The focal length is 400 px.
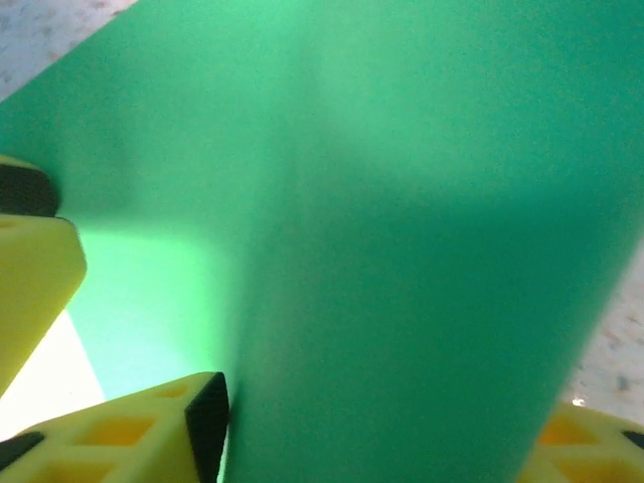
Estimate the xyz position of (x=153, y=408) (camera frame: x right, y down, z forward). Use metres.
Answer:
(-0.031, 0.030, 0.072)

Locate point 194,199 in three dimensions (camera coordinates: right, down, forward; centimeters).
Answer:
(-3.5, -1.2, 10.7)

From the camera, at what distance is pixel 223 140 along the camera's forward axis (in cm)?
10.2

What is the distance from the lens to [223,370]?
0.113 m

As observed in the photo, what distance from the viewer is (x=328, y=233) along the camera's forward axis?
0.095 m

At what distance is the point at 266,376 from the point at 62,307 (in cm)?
5.1

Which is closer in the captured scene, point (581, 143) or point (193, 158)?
point (581, 143)

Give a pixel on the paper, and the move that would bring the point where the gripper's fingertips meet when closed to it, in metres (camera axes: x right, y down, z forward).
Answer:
(422, 201), offset (0.020, -0.044, -0.007)

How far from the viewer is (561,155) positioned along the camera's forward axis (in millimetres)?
75

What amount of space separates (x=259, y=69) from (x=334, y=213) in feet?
0.129

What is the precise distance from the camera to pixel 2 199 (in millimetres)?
112

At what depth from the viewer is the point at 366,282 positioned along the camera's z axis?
0.093 metres

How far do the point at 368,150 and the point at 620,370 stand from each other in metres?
0.072

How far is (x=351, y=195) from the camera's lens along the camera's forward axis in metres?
0.092

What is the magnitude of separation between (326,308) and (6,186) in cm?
9.8

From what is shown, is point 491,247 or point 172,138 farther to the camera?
point 172,138

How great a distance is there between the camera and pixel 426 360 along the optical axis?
0.285ft

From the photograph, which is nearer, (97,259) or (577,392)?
(577,392)
